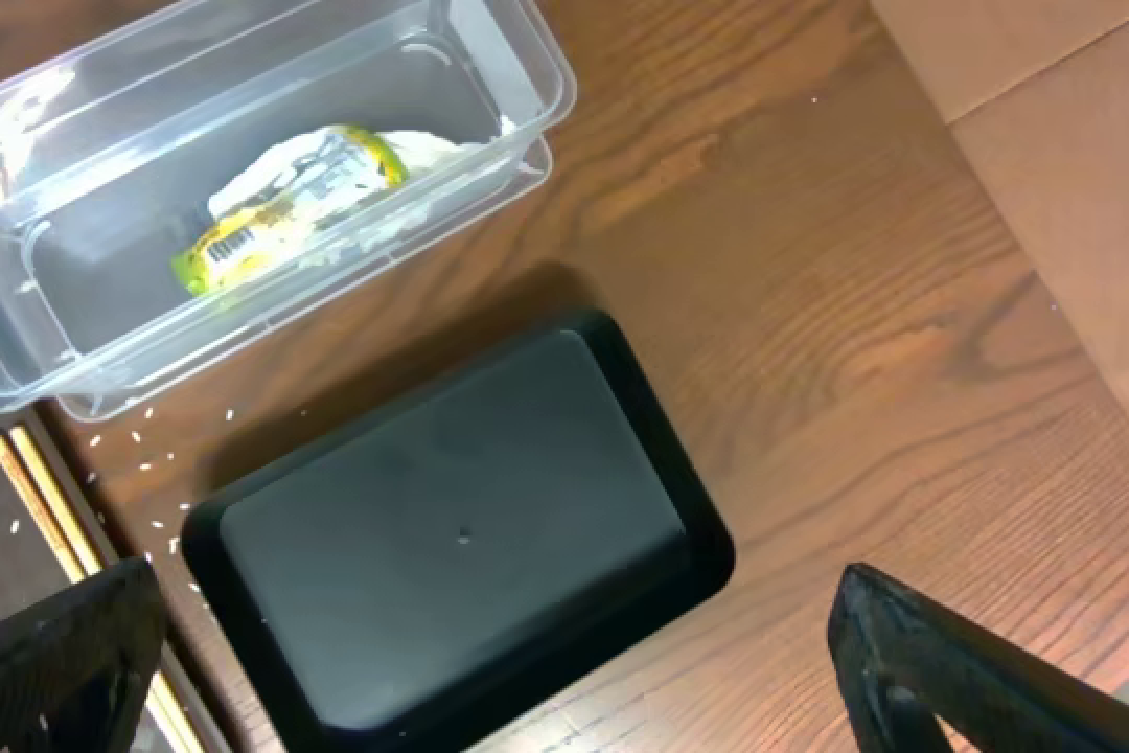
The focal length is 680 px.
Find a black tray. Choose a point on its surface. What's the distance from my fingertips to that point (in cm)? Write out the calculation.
Where the fingertips would meet: pixel (485, 622), depth ≈ 9.5 cm
Black tray: pixel (463, 546), depth ≈ 40.8 cm
Forward = object depth - fingertip depth = 40.8 - 9.5 = 31.3 cm
Right of the fingertips ≈ -1.4 cm
Down from the fingertips ≈ 6.9 cm
Distance = √(forward² + right² + down²) = √(31.3² + (-1.4)² + 6.9²) = 32.1 cm
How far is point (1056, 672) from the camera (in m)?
0.07
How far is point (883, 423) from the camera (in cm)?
45.3
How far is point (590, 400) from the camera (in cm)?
42.4
